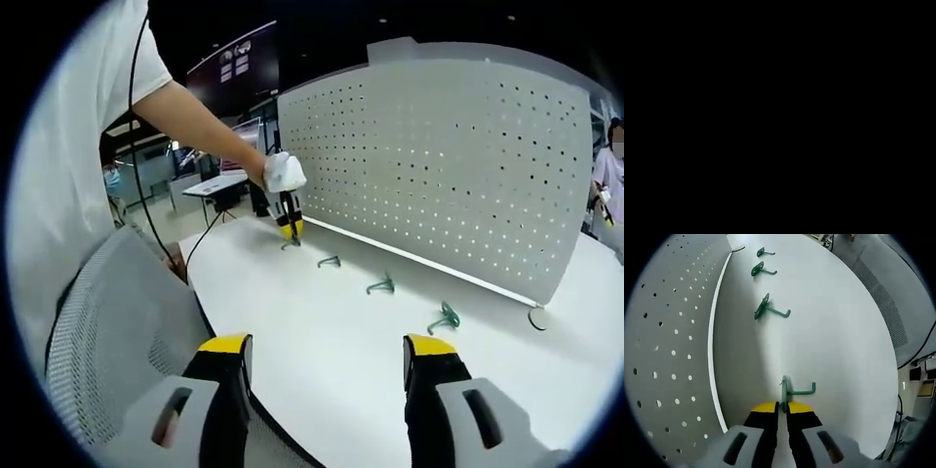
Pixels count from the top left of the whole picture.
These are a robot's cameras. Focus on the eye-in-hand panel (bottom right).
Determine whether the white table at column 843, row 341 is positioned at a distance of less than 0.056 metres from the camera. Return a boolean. False
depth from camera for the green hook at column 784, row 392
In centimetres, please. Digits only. 11.9
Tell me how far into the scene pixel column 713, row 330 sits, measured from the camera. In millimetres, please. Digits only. 149
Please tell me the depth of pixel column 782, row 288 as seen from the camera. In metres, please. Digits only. 0.156
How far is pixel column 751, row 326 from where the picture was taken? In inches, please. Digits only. 5.7
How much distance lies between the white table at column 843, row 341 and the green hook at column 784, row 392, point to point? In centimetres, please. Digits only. 10.9
